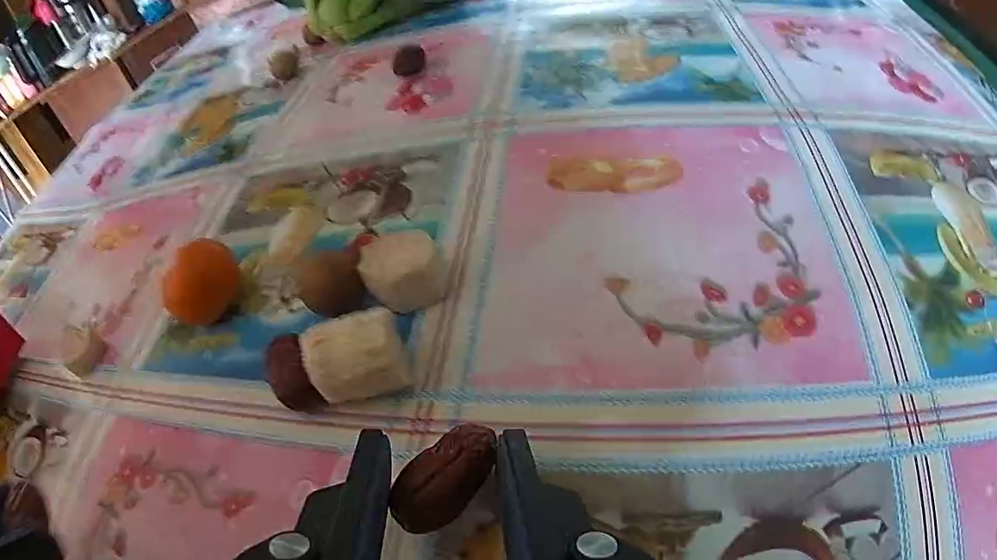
Treating the image as a 2D array with row 0 at the bottom, is the small brown fruit at (326,278) in a lower-numbered row than the brown nut at (440,480)?
A: no B: yes
A
If a banner gradually covered the image from the bottom up, which of the brown nut at (440,480) or the orange fruit at (201,286) would be hidden first?
A: the brown nut B: the orange fruit
A
If depth is the z coordinate along the optical axis, pointing away from the lens, is the depth of the orange fruit at (201,286) lower than that of the brown nut at (440,480)?
A: no B: yes
A
To close the gap between the brown nut at (440,480) and the orange fruit at (201,286) by moving only the orange fruit at (201,286), which way should the arm slide it in the image, right or left?
A: left B: right
B
If a flash went off at the camera, which object would its light reach first, the brown nut at (440,480) or the orange fruit at (201,286)?
A: the orange fruit B: the brown nut
B
Hauling the orange fruit at (201,286) over to the brown nut at (440,480), which side of the orange fruit at (201,286) is the trailing side, left or right?
A: left B: right
A
